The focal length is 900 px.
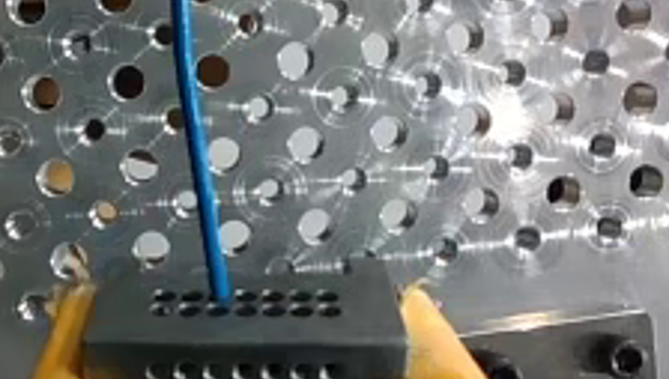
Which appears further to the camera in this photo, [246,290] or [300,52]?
[300,52]

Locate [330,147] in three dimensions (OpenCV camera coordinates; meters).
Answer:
(-0.001, -0.010, 0.215)

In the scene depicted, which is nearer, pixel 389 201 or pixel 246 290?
pixel 246 290

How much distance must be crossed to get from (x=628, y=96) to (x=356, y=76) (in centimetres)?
6.5

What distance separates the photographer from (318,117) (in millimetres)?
214

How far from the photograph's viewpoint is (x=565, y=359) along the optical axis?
0.737 ft

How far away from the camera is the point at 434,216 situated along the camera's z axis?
0.22 metres

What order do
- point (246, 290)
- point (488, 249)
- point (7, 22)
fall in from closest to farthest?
point (246, 290), point (7, 22), point (488, 249)

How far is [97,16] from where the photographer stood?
20.3 centimetres

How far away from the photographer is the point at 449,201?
0.724ft

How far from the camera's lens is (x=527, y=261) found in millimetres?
225

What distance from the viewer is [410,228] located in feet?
0.72

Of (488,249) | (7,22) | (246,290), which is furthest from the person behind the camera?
(488,249)

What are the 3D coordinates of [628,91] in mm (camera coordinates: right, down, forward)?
(69, -23, 224)

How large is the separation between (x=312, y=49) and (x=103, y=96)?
50 mm

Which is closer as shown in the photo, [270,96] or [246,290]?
[246,290]

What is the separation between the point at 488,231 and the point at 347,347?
0.12 metres

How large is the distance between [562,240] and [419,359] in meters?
0.12

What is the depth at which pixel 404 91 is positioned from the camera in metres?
0.22

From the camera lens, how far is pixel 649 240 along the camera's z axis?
22.9cm

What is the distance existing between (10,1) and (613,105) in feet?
0.47

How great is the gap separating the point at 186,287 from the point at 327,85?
10.1cm

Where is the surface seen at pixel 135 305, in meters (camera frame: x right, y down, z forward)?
(-0.026, 0.015, 0.116)
